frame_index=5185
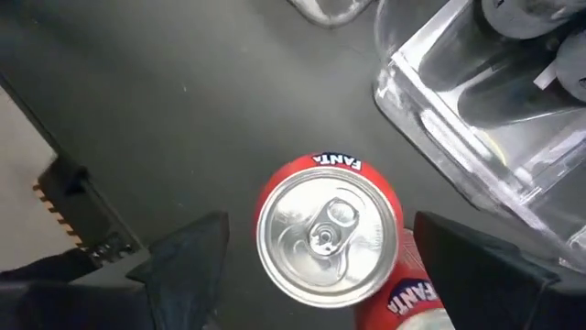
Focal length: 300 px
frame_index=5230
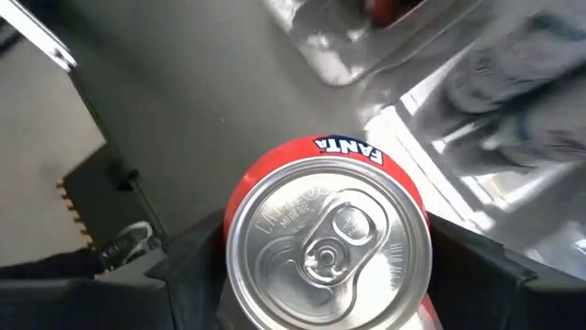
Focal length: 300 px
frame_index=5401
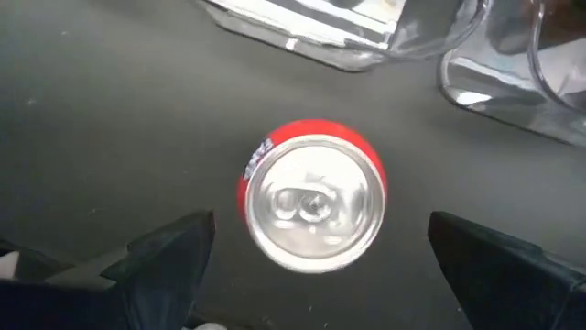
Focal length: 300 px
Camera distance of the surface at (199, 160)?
23.8 centimetres.

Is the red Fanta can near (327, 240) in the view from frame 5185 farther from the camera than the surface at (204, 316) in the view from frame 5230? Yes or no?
Yes.

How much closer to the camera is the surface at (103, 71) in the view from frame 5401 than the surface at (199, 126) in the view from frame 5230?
10.3 centimetres.

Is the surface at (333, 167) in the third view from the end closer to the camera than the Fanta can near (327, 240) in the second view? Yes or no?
No.

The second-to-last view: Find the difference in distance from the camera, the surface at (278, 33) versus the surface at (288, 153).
24.3 centimetres.

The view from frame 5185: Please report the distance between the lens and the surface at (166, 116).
25.2 centimetres.

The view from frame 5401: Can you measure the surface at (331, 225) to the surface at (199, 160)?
15.3 centimetres.

